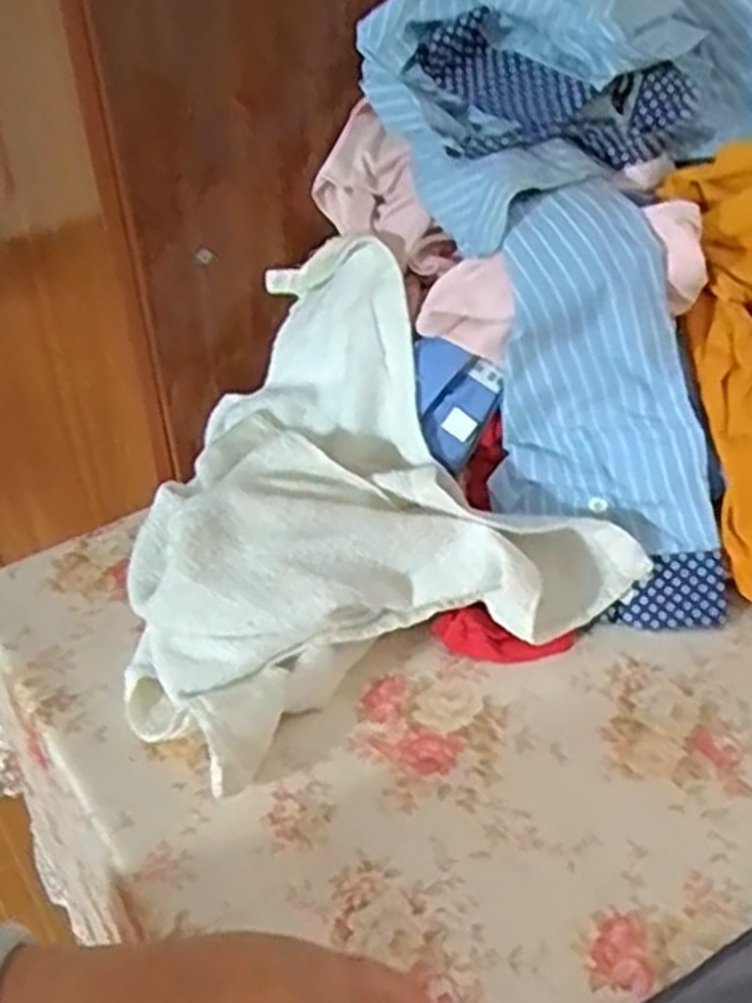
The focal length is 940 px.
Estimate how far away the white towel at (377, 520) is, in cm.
60.2
